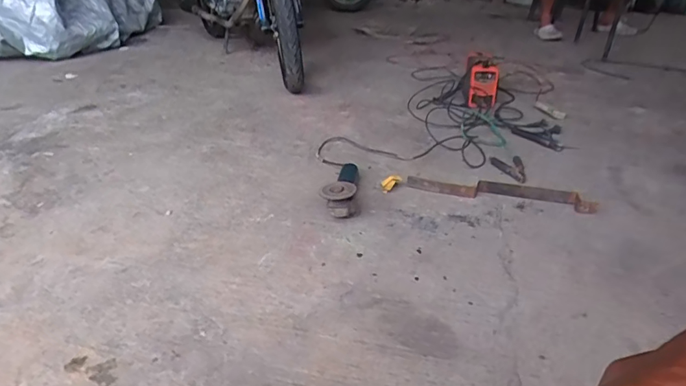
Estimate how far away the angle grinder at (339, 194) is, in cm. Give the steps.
Edges: (344, 164), (343, 218)
True span ≈ 15.1 cm
Span in pixels = √((344 - 343)² + (218 - 164)²) = 54 px
Focal length ≈ 460 px
Distance = focal length × true span / span in pixels = 460 × 15.1 / 54 = 128.6 cm
